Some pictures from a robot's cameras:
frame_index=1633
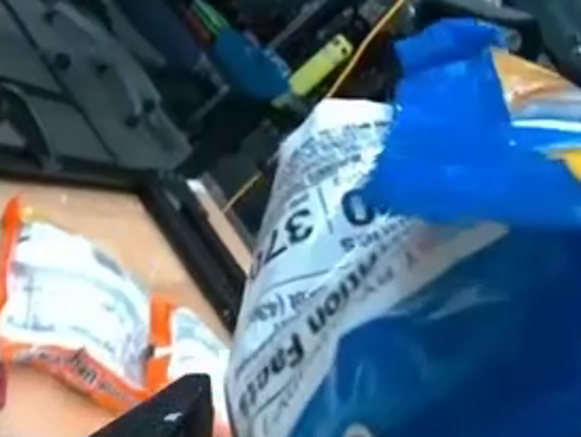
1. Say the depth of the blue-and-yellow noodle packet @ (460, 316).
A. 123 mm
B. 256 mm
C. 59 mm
C.
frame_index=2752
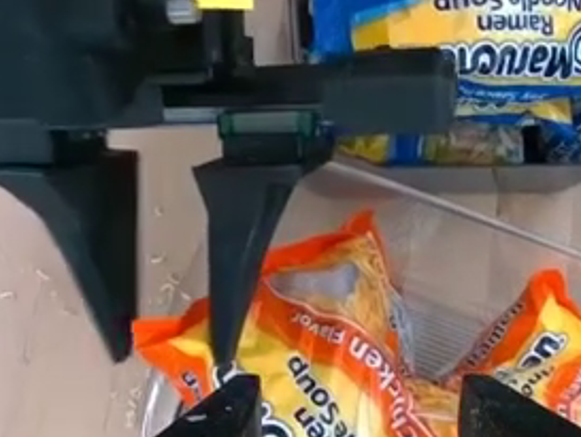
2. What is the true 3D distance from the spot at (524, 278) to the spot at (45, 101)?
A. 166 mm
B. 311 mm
B.
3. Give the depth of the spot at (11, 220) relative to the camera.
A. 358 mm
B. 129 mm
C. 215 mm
A.
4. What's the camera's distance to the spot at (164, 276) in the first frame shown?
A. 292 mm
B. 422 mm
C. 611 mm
C.
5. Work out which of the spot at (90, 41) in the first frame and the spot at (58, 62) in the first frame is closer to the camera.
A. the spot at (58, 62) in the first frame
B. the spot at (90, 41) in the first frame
A.
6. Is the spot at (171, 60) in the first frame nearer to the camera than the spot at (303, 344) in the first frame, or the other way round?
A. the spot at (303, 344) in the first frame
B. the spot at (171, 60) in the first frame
A.
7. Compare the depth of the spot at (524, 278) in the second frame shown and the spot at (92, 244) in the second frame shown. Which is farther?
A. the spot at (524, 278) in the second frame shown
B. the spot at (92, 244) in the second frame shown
A.
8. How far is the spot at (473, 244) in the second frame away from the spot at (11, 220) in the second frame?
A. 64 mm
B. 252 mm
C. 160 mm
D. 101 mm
B.
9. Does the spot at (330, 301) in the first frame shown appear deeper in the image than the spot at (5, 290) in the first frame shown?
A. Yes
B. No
B.
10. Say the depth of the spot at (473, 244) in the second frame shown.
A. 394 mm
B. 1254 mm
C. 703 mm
A.
